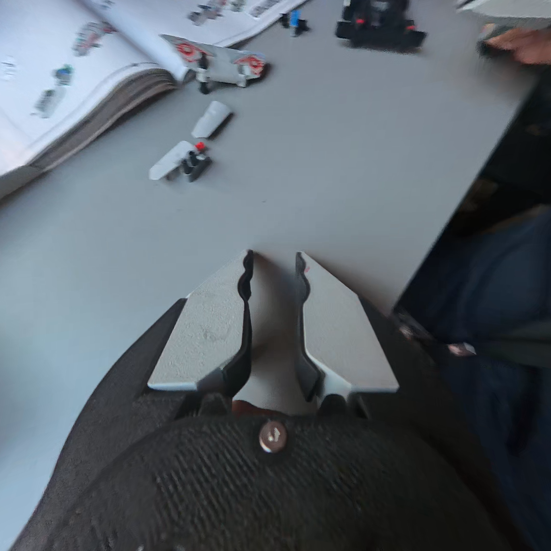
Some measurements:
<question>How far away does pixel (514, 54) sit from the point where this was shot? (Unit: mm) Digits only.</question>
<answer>254</answer>
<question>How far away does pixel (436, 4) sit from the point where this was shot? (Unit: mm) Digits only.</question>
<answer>261</answer>
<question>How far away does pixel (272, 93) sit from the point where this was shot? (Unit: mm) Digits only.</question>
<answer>197</answer>
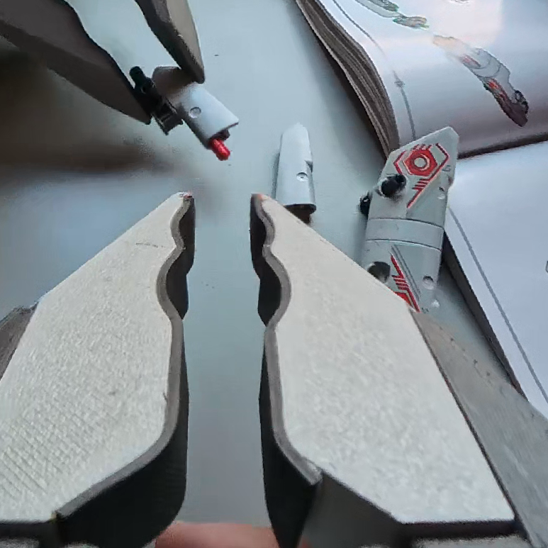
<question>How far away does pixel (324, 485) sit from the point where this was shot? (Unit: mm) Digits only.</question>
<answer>70</answer>
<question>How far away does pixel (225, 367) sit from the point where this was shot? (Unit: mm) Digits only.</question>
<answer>178</answer>
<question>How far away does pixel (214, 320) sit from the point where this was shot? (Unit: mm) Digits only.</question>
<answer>185</answer>
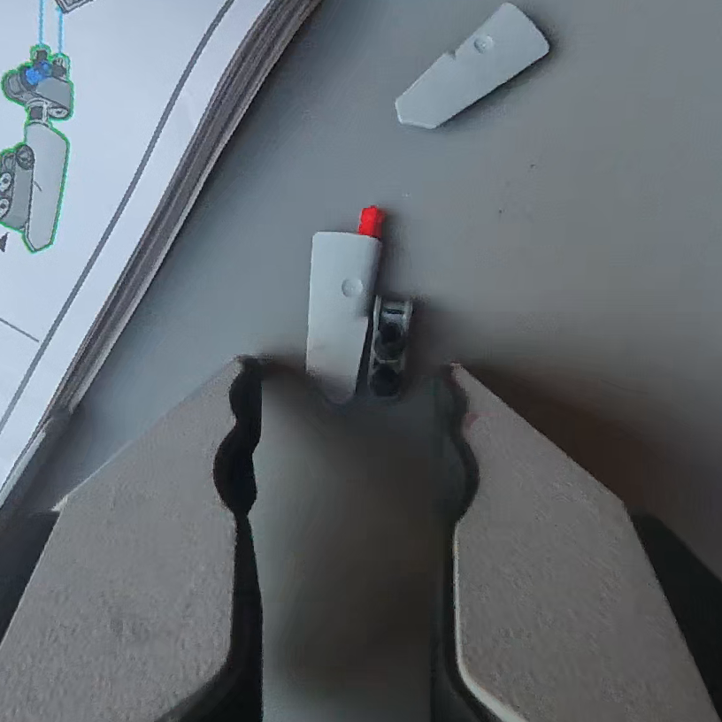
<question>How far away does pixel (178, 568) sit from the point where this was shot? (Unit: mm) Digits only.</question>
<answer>82</answer>
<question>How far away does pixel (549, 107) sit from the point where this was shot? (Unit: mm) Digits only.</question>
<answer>173</answer>
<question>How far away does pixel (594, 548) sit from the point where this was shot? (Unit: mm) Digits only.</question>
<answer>87</answer>
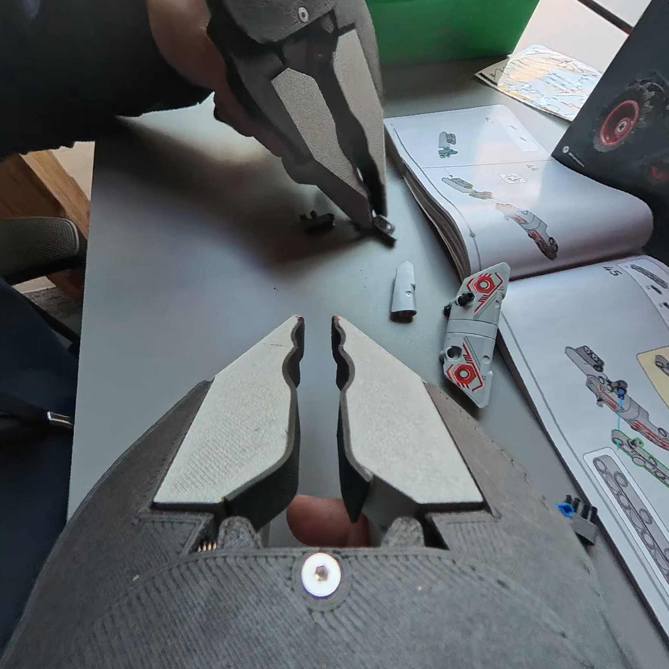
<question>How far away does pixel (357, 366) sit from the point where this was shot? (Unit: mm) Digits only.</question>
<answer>103</answer>
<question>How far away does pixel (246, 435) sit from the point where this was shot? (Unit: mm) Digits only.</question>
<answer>76</answer>
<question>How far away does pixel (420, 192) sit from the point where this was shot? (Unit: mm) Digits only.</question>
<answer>250</answer>
